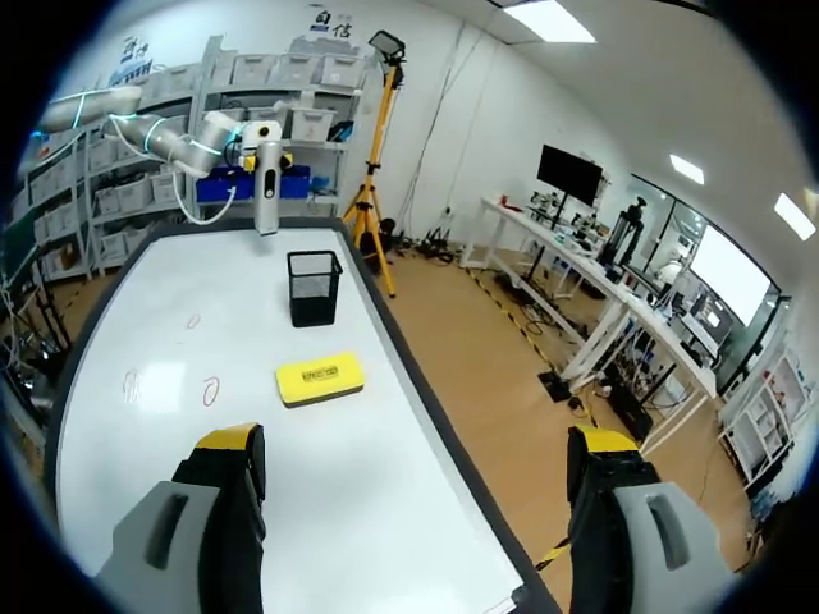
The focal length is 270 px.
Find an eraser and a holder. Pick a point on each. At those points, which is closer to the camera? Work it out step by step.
Eraser: at (319, 379), depth ≈ 30.4 cm
Holder: at (314, 288), depth ≈ 36.9 cm
Compare the depths: 30.4 < 36.9
Closer: eraser
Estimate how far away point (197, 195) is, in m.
1.280
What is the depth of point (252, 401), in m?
0.275
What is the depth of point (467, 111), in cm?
214.4
